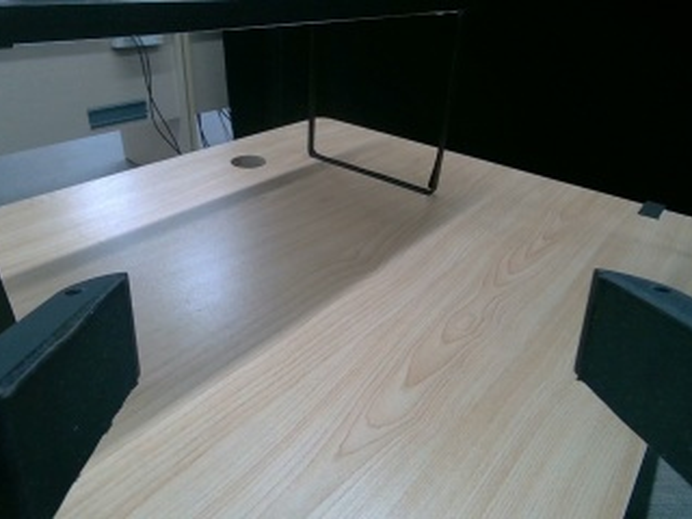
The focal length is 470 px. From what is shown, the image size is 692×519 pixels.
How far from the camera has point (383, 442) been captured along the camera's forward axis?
29.9 cm

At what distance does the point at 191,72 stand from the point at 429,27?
981 millimetres

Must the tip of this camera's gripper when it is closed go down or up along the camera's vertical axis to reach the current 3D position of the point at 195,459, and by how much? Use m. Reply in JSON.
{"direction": "down", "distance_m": 0.114}

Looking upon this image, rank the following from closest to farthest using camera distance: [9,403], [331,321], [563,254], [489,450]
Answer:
[9,403], [489,450], [331,321], [563,254]

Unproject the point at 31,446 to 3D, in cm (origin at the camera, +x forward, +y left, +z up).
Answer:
(5.7, 4.1, -2.4)

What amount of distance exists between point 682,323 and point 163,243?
488mm

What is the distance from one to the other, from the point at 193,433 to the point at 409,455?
0.136 metres

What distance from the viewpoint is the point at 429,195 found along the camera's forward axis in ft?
2.123

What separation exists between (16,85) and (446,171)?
1379 mm

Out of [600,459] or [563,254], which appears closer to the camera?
[600,459]

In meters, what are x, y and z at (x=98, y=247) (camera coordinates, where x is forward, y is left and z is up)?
(0.475, 0.263, 0.013)

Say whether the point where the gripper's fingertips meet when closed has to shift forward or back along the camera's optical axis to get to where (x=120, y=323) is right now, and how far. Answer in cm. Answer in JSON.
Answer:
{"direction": "back", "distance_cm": 3.1}

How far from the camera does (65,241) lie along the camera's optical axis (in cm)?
48.2

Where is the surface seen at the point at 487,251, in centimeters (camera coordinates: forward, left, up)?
(52.5, -15.2, 0.8)

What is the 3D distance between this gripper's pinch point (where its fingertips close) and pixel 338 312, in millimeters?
302

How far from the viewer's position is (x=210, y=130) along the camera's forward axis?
89.72 inches

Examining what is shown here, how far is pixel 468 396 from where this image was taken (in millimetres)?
340

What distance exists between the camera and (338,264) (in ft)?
1.580

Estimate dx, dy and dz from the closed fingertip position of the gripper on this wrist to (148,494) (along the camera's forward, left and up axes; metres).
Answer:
(0.139, 0.111, -0.125)

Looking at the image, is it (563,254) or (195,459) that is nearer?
(195,459)

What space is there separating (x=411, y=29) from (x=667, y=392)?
1364 millimetres

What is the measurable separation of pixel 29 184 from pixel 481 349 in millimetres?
2282

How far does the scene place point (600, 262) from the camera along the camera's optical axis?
51.6 centimetres

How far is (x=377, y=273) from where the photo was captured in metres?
0.473

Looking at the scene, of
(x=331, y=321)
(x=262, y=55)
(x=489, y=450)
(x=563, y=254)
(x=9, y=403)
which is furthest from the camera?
(x=262, y=55)

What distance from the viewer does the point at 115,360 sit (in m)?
0.080

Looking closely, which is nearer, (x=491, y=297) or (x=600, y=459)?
(x=600, y=459)
